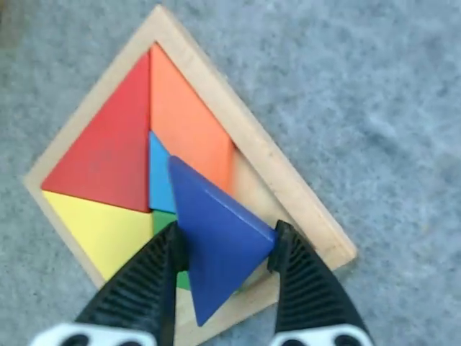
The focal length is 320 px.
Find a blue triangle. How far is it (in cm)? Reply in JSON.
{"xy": [212, 216], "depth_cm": 11.5}
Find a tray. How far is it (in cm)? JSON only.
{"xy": [288, 191], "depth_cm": 12.0}
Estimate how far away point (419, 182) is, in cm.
11.1
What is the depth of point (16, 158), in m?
0.190
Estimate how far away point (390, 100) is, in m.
0.109
